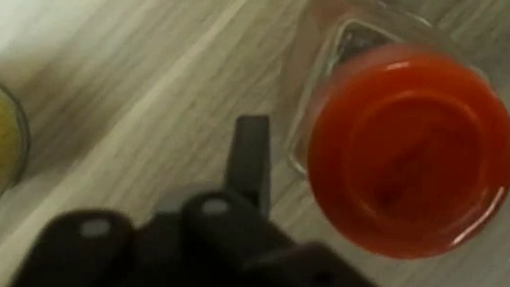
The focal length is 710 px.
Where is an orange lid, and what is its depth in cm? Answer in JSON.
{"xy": [412, 150], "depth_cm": 14.5}
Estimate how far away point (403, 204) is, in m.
0.147
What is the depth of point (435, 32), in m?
0.242
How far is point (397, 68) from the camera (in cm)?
14.4
